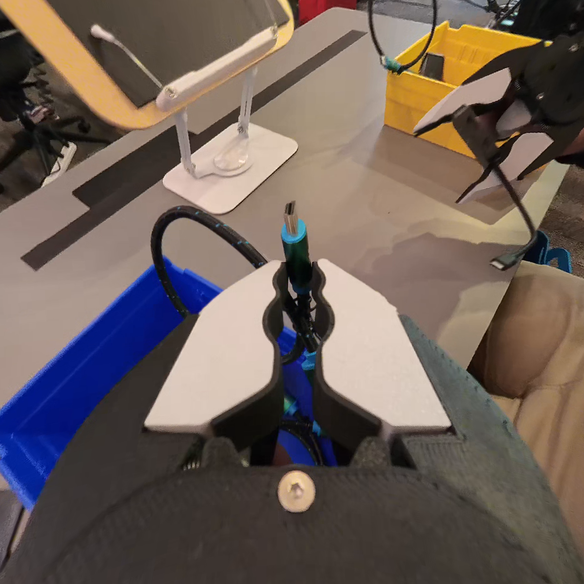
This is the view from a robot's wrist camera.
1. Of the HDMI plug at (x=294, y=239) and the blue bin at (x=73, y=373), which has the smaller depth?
The HDMI plug
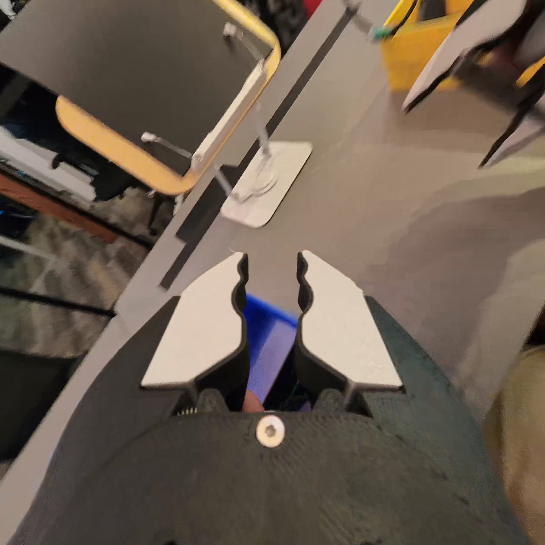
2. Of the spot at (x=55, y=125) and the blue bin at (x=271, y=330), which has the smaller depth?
The blue bin at (x=271, y=330)
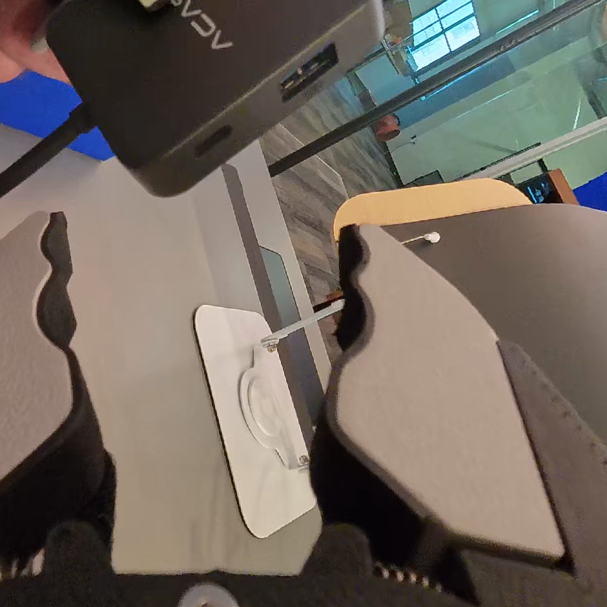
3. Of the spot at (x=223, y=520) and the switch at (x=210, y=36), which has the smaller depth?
The switch at (x=210, y=36)
